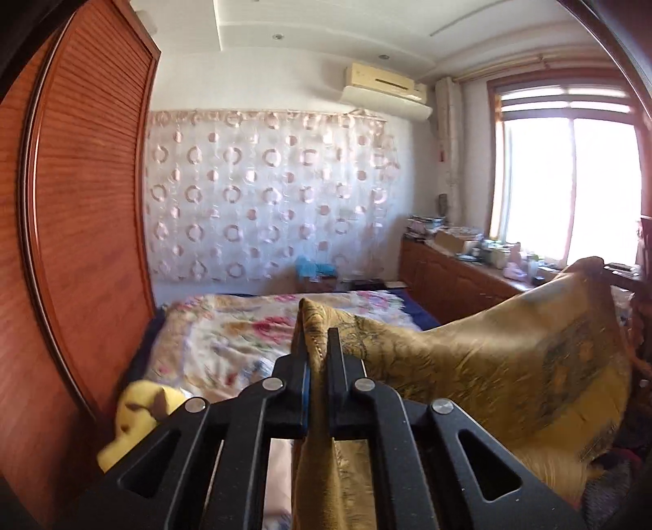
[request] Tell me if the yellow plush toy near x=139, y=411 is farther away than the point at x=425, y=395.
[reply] Yes.
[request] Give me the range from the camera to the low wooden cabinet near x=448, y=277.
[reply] Approximately 177cm.
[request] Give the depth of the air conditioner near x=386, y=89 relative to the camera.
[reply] Approximately 167cm.
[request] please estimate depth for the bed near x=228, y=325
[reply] Approximately 112cm.
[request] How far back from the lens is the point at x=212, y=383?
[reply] Approximately 73cm.
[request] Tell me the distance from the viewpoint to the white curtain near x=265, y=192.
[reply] Approximately 186cm.
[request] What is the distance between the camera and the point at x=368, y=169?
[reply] Approximately 201cm.
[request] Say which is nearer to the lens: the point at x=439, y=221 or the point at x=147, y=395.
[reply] The point at x=147, y=395.
